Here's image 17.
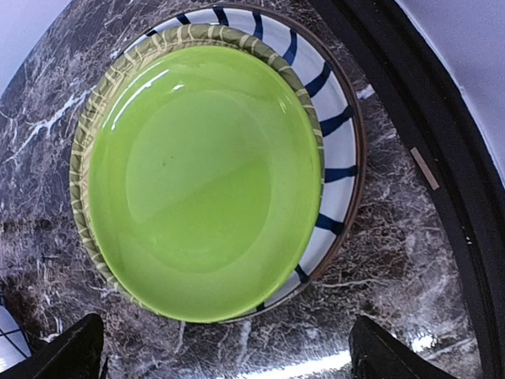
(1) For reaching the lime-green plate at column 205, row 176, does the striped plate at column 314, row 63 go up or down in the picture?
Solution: down
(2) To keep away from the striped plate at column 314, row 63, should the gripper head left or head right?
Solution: left
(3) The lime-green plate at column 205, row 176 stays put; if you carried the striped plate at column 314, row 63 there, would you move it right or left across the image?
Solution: left
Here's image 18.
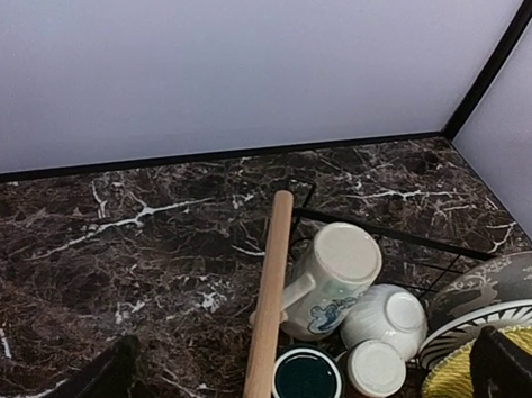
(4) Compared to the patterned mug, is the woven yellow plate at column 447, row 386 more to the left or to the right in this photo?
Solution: right
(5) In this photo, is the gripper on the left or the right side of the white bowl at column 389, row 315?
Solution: left
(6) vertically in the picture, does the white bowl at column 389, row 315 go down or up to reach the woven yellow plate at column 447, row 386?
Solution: down
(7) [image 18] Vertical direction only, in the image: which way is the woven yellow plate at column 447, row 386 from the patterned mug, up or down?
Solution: down
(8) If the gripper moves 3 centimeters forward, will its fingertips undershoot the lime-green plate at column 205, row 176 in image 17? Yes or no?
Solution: Yes
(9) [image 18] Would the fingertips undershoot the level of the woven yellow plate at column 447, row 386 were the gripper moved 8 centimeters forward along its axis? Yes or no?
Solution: Yes
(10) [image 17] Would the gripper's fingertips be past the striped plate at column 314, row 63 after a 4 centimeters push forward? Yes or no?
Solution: No
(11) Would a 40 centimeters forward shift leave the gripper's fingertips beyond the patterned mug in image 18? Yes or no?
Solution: Yes
